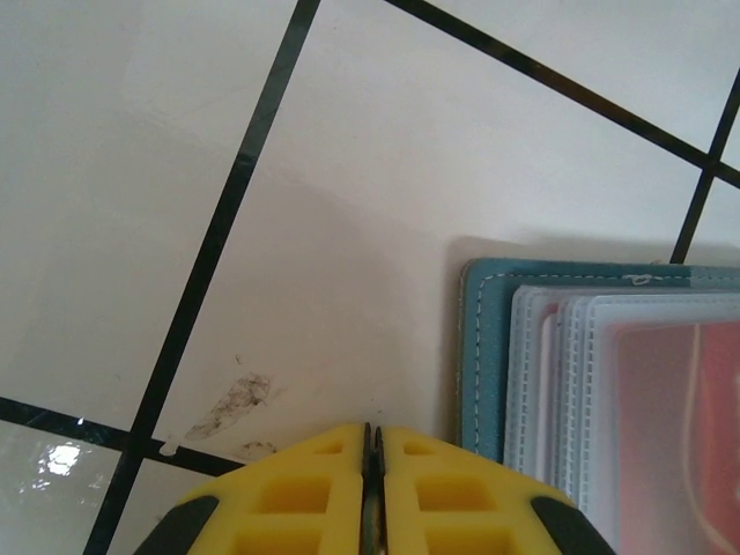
- distance to the spot at <541, 235> minus distance to the spot at <59, 35>: 0.8 inches.
- the spot at <214, 453> ↔ the spot at <59, 35> distance: 3.2 inches.
- viewer distance to the spot at <214, 453>: 3.5 inches.
- the spot at <621, 409> depth: 3.6 inches.
- distance between the spot at <541, 235> and the spot at <286, 437>: 2.7 inches.
- the spot at <286, 437> z-depth: 3.6 inches.
- the spot at <285, 289> distance from lens: 3.5 inches.
- the spot at <285, 289>–the spot at <254, 219> distance: 0.6 inches.
